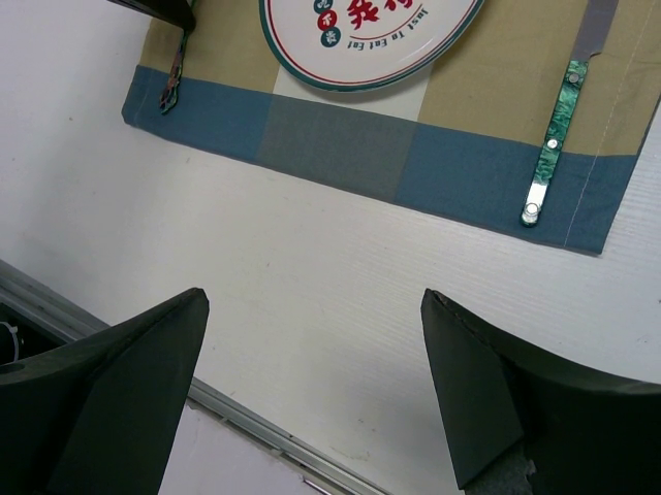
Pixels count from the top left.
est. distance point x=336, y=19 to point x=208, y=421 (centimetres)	38.8
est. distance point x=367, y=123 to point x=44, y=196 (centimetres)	43.1
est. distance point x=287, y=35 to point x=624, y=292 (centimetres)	33.2
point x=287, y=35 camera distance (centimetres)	35.7
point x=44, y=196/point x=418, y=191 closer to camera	point x=418, y=191
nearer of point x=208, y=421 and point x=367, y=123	point x=367, y=123
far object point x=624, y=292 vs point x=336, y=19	point x=336, y=19
